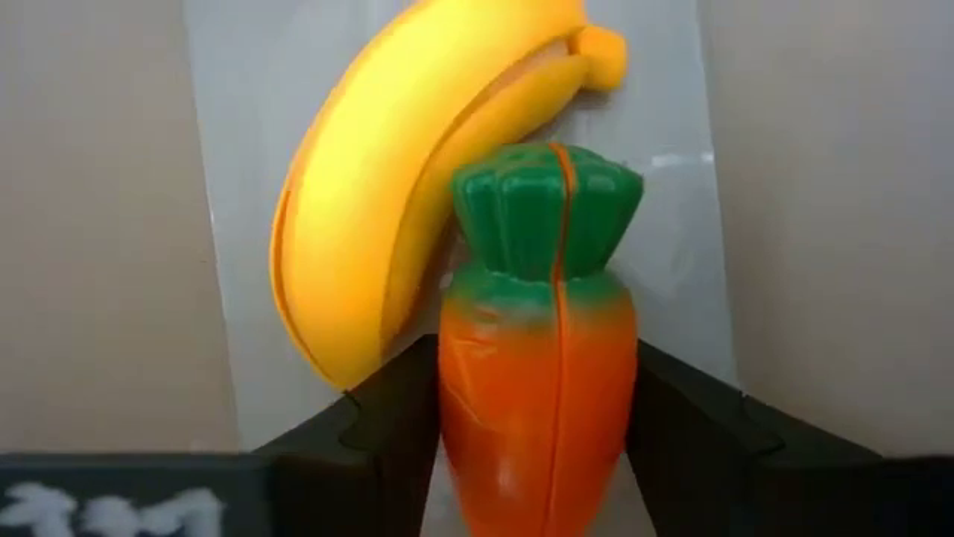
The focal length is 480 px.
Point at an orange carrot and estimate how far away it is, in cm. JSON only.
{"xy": [538, 388], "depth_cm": 7.6}
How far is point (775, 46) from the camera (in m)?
0.109
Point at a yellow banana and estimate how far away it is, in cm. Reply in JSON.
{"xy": [388, 193], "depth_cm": 8.6}
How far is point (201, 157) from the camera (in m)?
0.132
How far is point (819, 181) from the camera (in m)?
0.108
